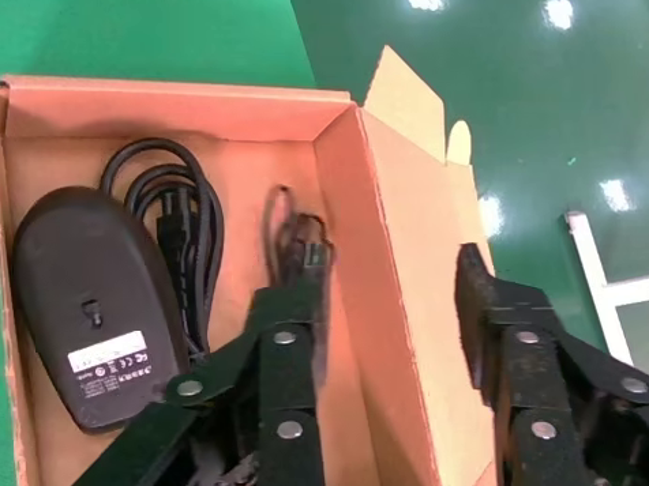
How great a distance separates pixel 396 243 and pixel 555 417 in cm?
24.6

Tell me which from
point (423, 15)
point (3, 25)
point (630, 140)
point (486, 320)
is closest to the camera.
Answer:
point (486, 320)

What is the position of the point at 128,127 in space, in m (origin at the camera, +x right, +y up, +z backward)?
(-0.099, 0.059, -0.308)

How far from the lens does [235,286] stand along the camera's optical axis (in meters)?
0.33

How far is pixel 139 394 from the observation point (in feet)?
0.85

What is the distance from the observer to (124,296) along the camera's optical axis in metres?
0.26

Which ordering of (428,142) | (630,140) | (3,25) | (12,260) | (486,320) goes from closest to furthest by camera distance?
1. (486,320)
2. (12,260)
3. (3,25)
4. (428,142)
5. (630,140)

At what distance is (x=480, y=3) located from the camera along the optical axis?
1705 millimetres

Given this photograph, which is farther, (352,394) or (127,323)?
(352,394)

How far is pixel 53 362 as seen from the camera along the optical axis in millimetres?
252

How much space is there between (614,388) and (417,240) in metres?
0.26

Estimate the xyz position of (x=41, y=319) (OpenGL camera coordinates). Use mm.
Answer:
(-117, -32, -251)

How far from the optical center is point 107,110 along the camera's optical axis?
287 millimetres

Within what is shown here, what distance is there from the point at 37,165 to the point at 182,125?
0.07m

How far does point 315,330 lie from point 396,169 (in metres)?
0.26

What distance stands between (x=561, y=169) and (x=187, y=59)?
155.9 cm

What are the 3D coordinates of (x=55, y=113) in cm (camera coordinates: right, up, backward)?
(-12.3, 5.9, -27.9)

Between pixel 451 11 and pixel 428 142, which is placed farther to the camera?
pixel 451 11

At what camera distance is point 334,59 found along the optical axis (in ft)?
4.60

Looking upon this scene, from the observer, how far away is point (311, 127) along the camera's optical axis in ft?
1.19

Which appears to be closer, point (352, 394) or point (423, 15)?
point (352, 394)

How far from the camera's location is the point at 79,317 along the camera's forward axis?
25.5cm

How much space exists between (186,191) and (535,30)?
176.7 cm
